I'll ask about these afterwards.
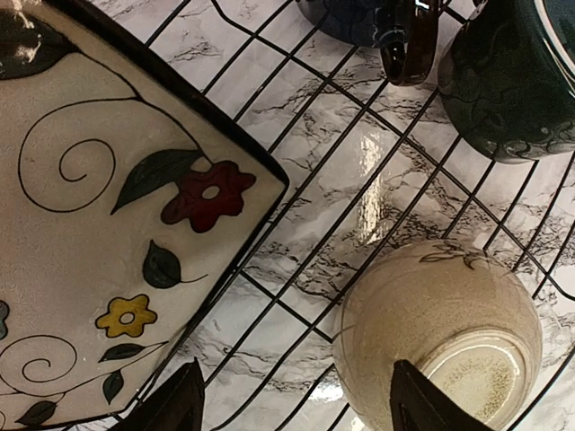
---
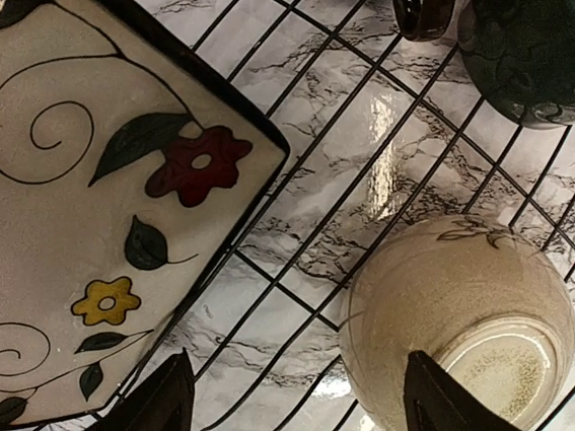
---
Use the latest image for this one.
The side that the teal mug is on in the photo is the right.
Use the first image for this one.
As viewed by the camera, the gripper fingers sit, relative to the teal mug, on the left.
